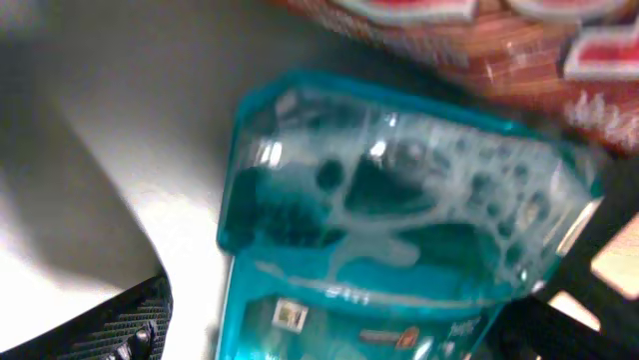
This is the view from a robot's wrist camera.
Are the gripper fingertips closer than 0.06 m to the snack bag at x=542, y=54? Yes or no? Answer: no
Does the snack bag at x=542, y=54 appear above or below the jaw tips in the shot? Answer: above
